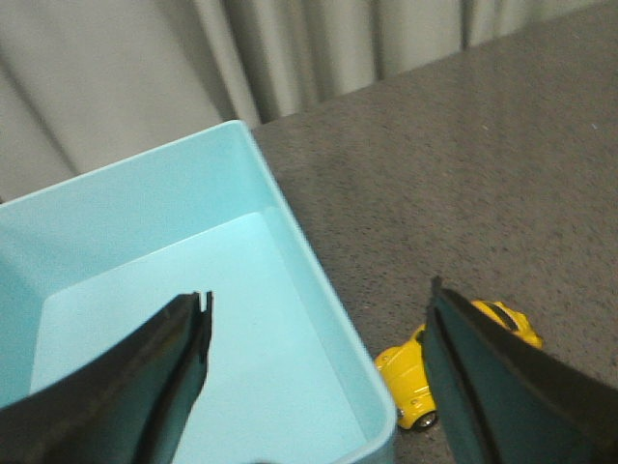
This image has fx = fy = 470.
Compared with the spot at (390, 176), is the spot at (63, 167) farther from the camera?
Yes.
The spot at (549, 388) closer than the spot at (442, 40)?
Yes.
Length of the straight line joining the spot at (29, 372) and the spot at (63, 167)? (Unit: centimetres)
Approx. 27.8 cm.
